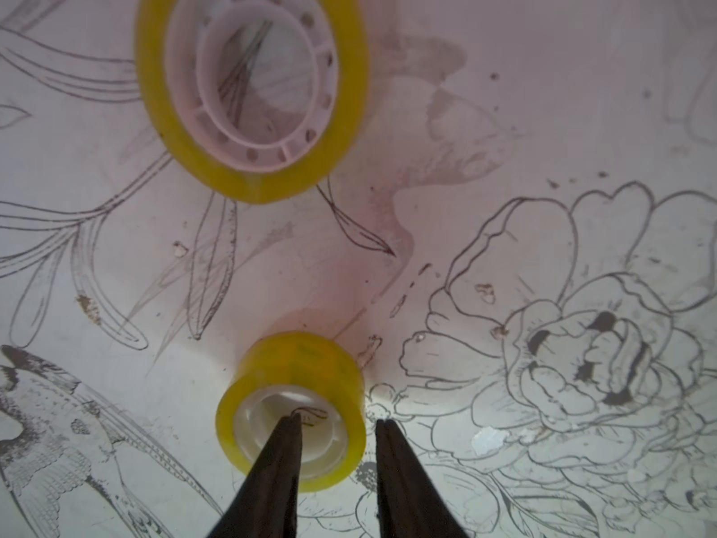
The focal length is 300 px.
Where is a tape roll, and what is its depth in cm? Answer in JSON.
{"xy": [297, 374], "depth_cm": 8.6}
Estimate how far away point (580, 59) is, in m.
0.070
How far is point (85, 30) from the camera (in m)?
0.075
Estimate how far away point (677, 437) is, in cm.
10.2
